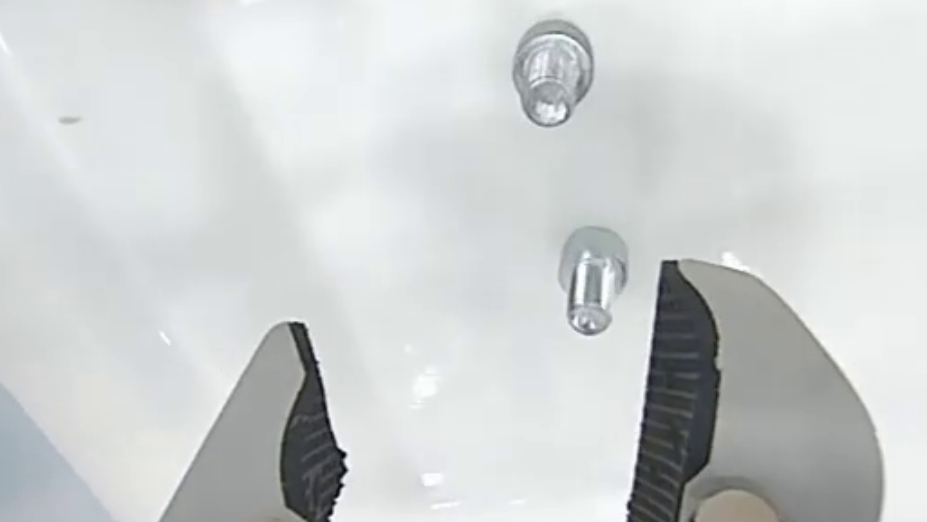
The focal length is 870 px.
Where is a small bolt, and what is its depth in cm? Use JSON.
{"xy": [553, 58], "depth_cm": 13.7}
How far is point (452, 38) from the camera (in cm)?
13.8
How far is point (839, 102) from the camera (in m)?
0.14
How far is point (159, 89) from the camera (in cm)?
14.6
